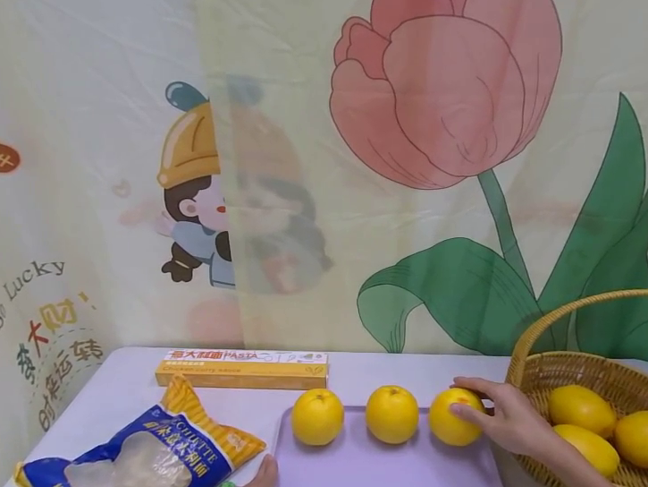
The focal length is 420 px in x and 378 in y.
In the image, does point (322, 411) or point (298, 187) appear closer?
point (322, 411)

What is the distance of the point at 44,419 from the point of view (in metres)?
0.676

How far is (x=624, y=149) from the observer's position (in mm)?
567

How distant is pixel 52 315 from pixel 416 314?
0.654 metres

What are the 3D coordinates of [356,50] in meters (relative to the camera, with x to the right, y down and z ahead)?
(0.041, -0.257, 0.529)

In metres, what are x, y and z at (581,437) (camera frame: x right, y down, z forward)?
(0.320, 0.267, 0.488)

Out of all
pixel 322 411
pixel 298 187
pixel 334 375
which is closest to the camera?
pixel 322 411

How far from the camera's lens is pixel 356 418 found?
2.043 feet

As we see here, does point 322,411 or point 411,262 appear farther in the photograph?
point 411,262

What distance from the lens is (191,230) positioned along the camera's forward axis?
26.99 inches

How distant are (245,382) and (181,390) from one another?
0.112 meters

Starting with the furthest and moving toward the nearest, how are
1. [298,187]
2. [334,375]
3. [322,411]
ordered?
[334,375] > [298,187] > [322,411]

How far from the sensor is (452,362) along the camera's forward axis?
860 mm

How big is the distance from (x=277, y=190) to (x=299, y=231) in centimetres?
7.7

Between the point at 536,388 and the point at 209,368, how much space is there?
0.540m

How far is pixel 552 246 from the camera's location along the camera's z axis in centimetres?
65.5

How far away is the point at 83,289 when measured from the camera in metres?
0.759

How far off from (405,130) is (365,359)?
448mm

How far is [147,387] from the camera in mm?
694

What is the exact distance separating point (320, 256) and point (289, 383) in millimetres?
238

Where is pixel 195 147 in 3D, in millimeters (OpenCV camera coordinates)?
(-184, -151, 630)

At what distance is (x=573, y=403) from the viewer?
552mm
